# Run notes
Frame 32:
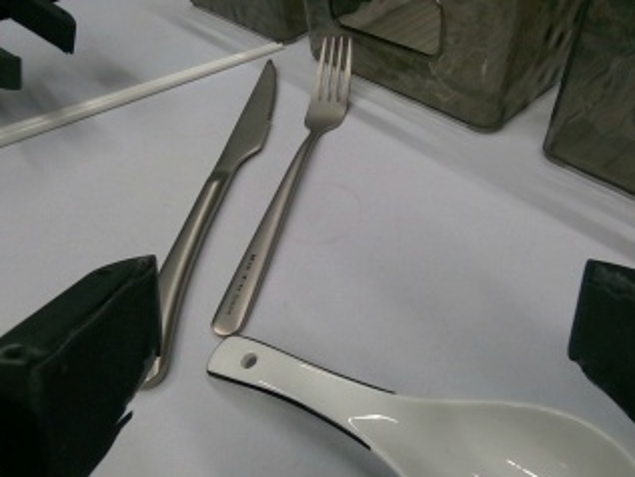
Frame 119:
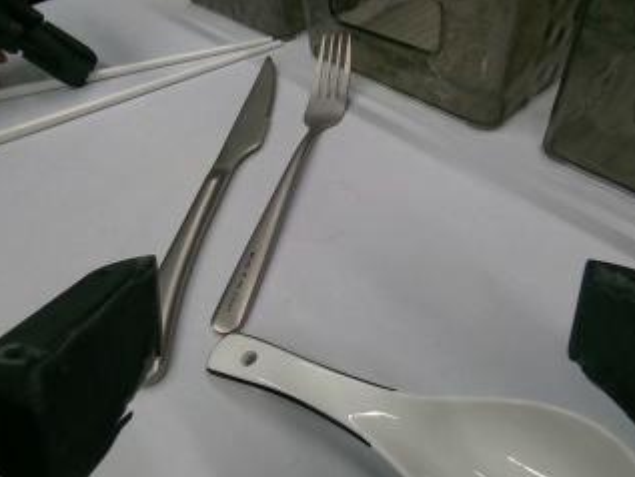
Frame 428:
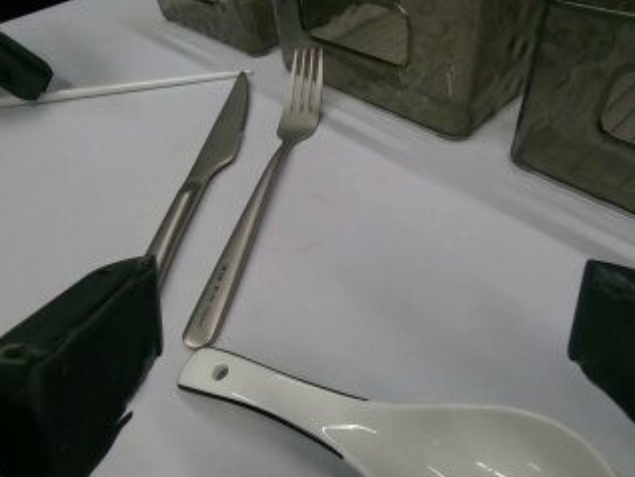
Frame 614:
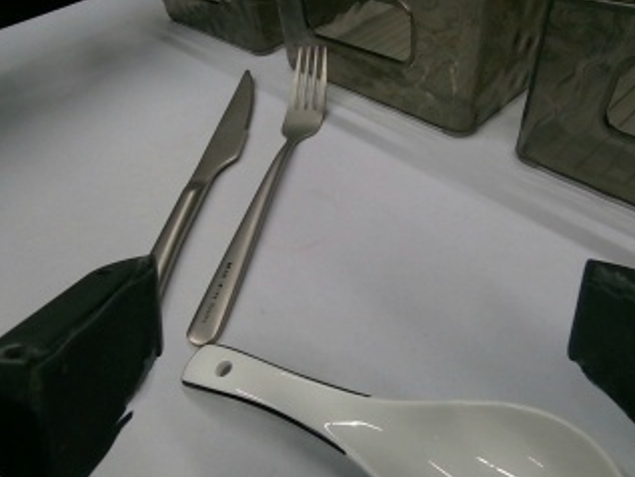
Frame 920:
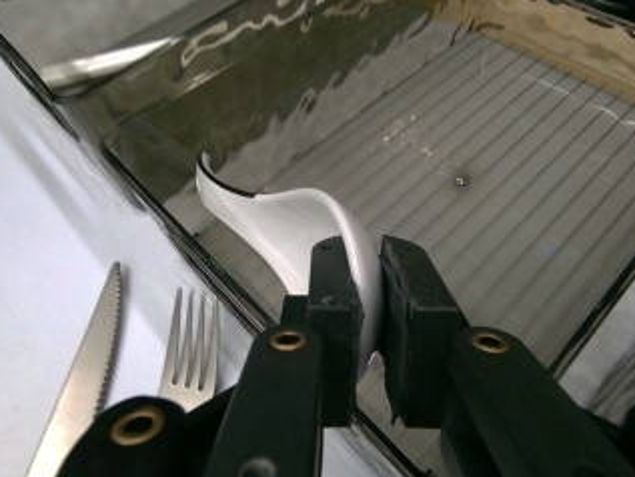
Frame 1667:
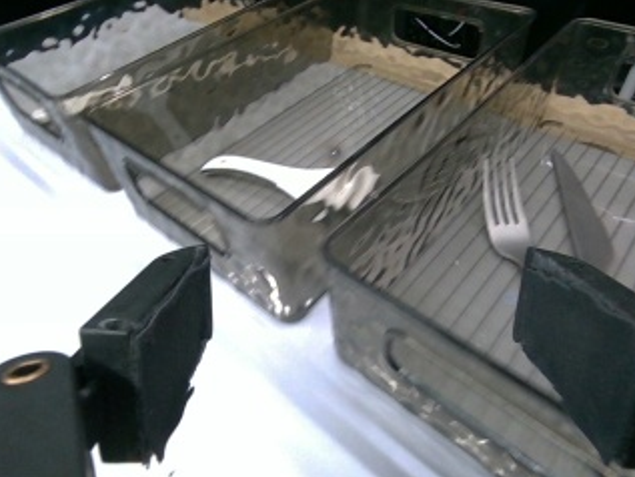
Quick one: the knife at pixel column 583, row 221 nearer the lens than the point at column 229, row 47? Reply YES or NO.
YES
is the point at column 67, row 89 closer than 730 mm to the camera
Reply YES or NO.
YES
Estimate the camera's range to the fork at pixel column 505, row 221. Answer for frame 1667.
The range from the camera to the fork at pixel column 505, row 221 is 258 mm.
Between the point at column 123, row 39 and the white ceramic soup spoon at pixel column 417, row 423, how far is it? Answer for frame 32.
A straight line from the white ceramic soup spoon at pixel column 417, row 423 to the point at column 123, row 39 would be 395 mm long.
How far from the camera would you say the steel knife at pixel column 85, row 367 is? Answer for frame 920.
The distance between the camera and the steel knife at pixel column 85, row 367 comes out to 185 mm.
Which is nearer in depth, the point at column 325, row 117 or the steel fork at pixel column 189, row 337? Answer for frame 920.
Comparing the point at column 325, row 117 with the steel fork at pixel column 189, row 337, the nearer to the camera is the steel fork at pixel column 189, row 337.
